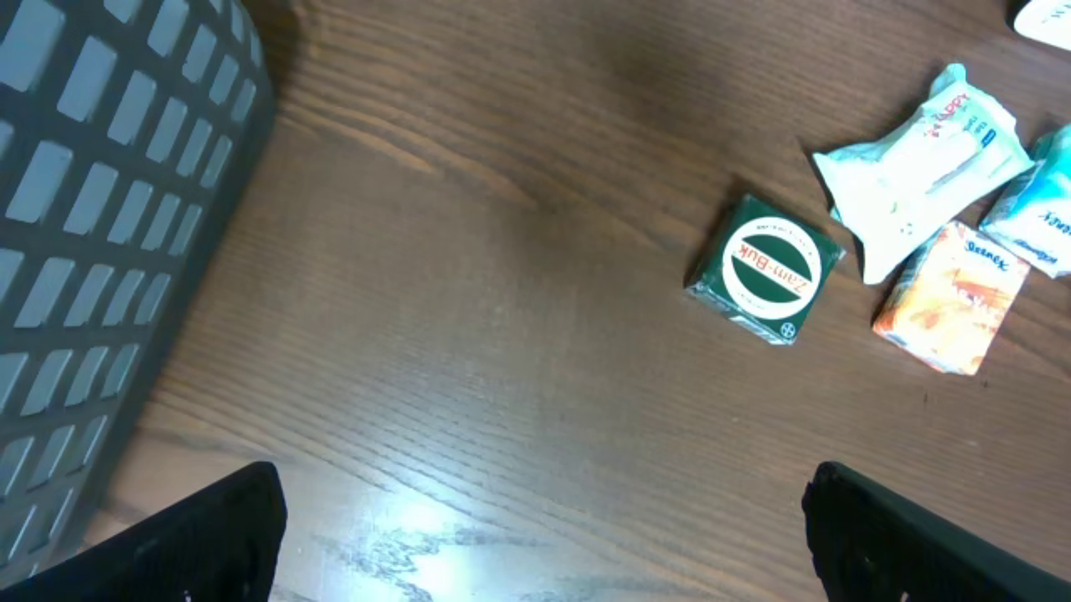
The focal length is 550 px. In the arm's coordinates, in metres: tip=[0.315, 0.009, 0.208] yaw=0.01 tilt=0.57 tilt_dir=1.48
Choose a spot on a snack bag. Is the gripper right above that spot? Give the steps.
Snack bag: at (906, 181)
Going straight down, the gripper lands at: (513, 401)
Error right in the picture ≈ 0.217 m
Error up in the picture ≈ 0.125 m
Picture right, in the arm's axes = (cos(yaw), sin(yaw)) = (cos(0.01), sin(0.01)) = (1.000, 0.010)
Picture up, in the arm's axes = (-sin(yaw), cos(yaw)) = (-0.010, 1.000)
Move = error right × picture right + error up × picture up = 0.217 × (1.000, 0.010) + 0.125 × (-0.010, 1.000) = (0.216, 0.127) m
Goal = tip + move = (0.315, 0.009) + (0.216, 0.127) = (0.531, 0.136) m
Length of the move = √(0.216² + 0.127²) = 0.251 m
Lined up (within 0.02 m)? 0.251 ≥ 0.02, so no
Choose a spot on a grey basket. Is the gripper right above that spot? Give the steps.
Grey basket: at (139, 106)
Going straight down, the gripper lands at: (513, 401)
Error right in the picture ≈ -0.140 m
Error up in the picture ≈ 0.115 m
Picture right, in the arm's axes = (cos(yaw), sin(yaw)) = (cos(0.01), sin(0.01)) = (1.000, 0.010)
Picture up, in the arm's axes = (-sin(yaw), cos(yaw)) = (-0.010, 1.000)
Move = error right × picture right + error up × picture up = -0.140 × (1.000, 0.010) + 0.115 × (-0.010, 1.000) = (-0.141, 0.114) m
Goal = tip + move = (0.315, 0.009) + (-0.141, 0.114) = (0.174, 0.123) m
Length of the move = √((-0.141)² + 0.114²) = 0.181 m
Lined up (within 0.02 m)? 0.181 ≥ 0.02, so no
